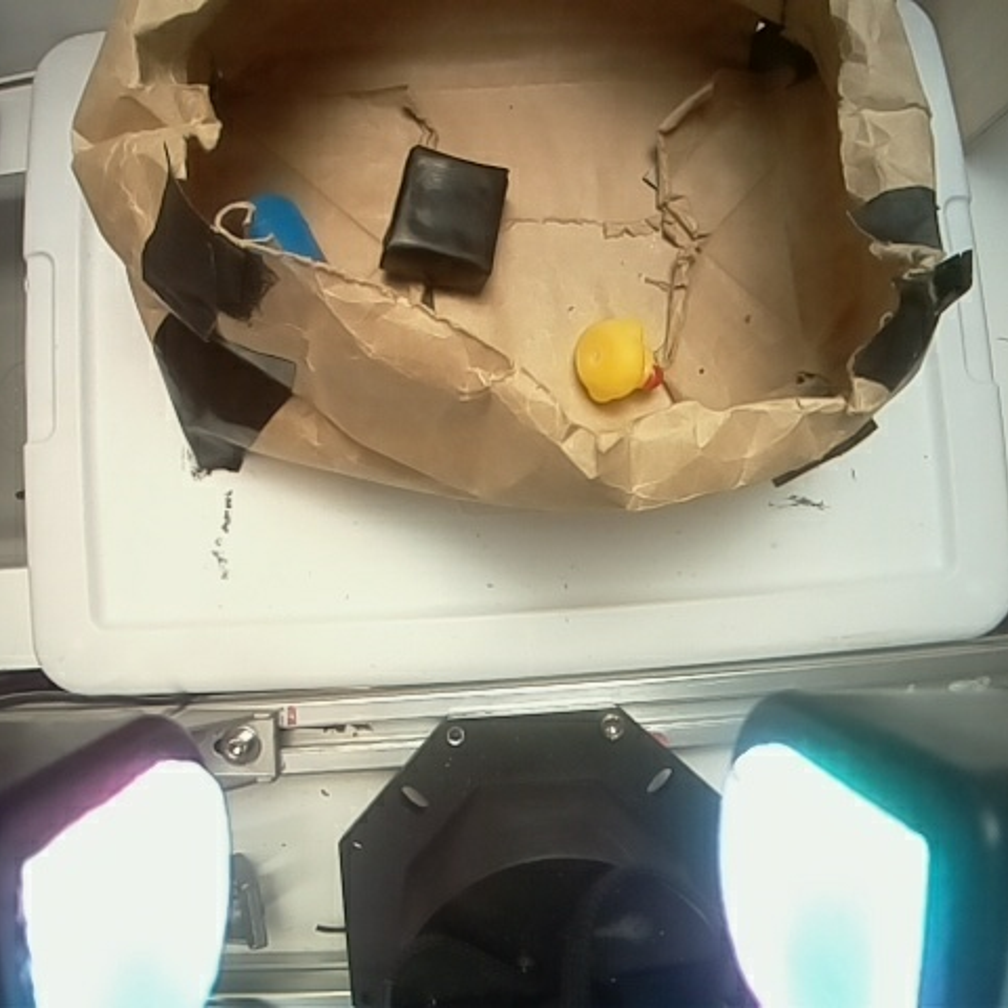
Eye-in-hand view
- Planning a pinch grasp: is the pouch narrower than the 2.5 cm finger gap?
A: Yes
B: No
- B
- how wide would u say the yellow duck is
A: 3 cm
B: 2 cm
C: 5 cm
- A
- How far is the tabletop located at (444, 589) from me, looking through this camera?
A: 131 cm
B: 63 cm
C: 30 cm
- C
